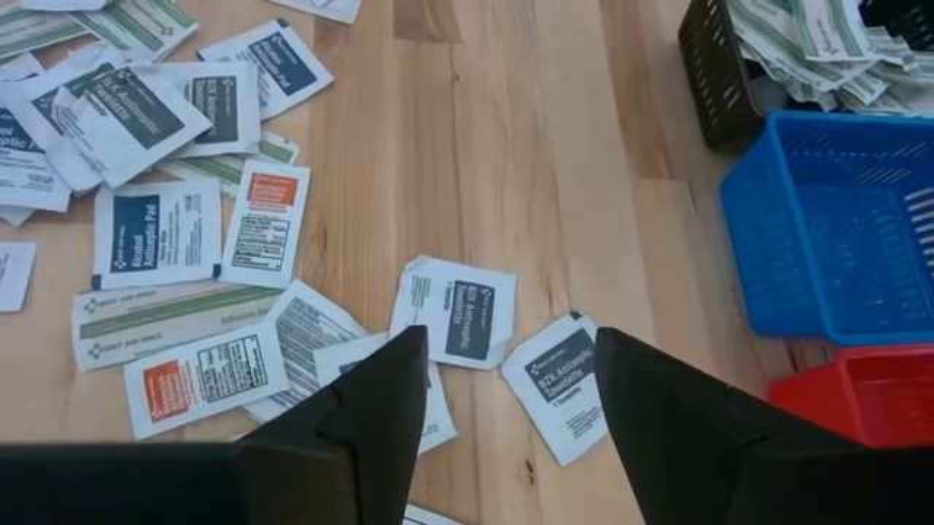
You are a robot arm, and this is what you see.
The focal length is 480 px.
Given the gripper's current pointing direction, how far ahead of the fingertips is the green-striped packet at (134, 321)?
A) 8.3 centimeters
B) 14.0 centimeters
A) 8.3 centimeters
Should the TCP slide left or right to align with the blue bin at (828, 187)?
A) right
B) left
A) right
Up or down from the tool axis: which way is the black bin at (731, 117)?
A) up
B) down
A) up
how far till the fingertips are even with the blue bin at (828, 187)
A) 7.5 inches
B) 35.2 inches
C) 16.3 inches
A) 7.5 inches
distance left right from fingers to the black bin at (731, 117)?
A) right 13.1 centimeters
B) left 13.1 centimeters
A) right 13.1 centimeters
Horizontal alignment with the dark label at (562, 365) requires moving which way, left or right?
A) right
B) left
A) right
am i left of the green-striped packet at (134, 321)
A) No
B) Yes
A) No
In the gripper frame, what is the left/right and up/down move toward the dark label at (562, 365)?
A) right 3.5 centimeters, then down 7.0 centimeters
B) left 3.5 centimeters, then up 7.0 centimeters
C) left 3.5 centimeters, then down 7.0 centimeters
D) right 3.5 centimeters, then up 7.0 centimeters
A) right 3.5 centimeters, then down 7.0 centimeters
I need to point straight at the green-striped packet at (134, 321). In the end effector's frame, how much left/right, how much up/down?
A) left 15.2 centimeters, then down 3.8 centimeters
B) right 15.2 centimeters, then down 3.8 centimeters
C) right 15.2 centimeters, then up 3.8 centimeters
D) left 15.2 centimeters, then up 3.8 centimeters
A) left 15.2 centimeters, then down 3.8 centimeters
